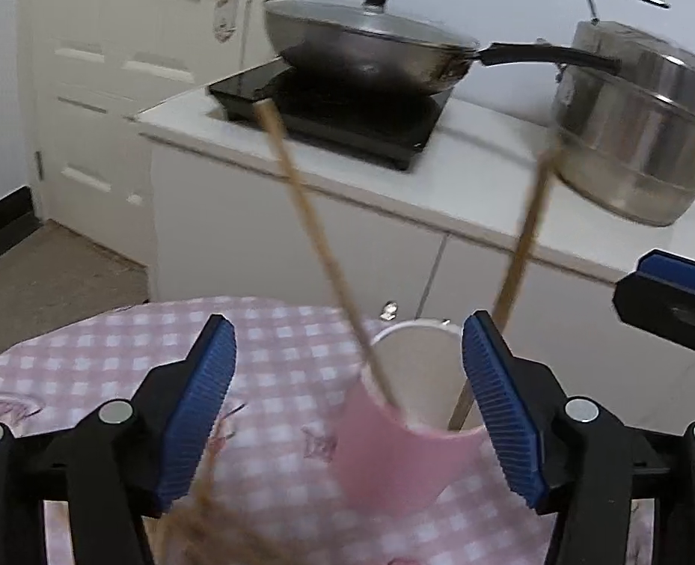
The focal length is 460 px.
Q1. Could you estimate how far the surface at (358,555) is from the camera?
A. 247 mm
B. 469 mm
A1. A

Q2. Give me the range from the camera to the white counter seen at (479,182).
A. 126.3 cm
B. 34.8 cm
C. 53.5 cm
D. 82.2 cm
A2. C

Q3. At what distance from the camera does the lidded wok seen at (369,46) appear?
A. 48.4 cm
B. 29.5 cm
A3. A

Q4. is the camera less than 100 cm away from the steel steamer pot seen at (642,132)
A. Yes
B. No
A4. A

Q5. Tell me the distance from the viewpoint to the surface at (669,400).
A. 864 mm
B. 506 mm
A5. B

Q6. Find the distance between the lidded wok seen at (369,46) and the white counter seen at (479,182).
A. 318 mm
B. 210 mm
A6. B

